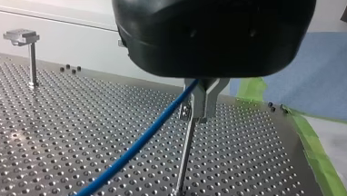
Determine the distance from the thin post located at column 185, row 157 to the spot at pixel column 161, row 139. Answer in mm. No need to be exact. Estimated: 142 millimetres.
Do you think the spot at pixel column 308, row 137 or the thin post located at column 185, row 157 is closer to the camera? The thin post located at column 185, row 157.
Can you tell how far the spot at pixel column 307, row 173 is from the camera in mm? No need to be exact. I'd estimate 428 millimetres.
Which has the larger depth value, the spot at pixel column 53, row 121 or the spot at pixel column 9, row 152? Probably the spot at pixel column 53, row 121.
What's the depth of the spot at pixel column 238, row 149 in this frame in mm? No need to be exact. The camera is 467 millimetres from the spot at pixel column 238, row 149.
